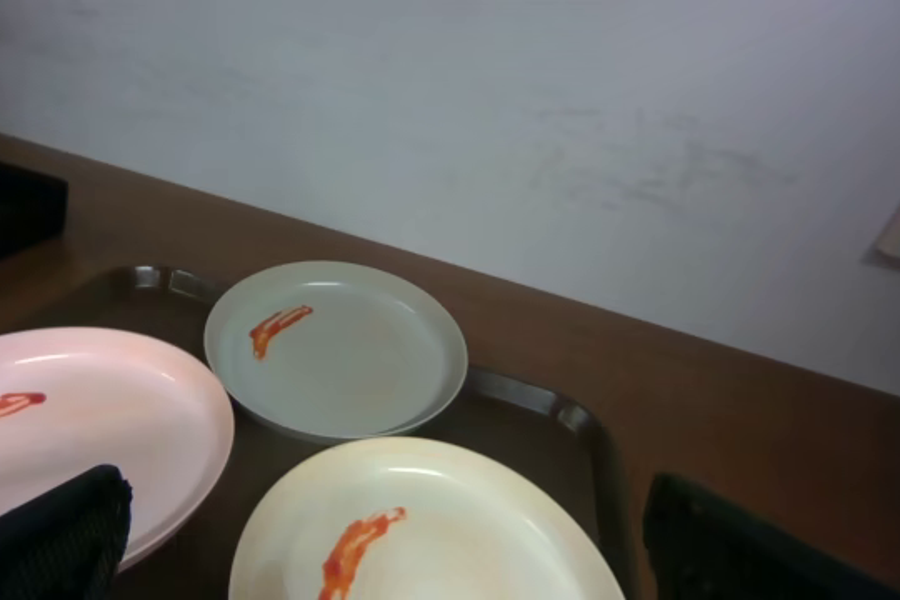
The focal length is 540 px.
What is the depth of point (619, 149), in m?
0.543
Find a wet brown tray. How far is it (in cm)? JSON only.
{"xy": [509, 419], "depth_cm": 40.0}
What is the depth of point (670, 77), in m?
0.508
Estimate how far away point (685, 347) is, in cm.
57.2
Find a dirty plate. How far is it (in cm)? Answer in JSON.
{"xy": [334, 347], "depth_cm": 41.7}
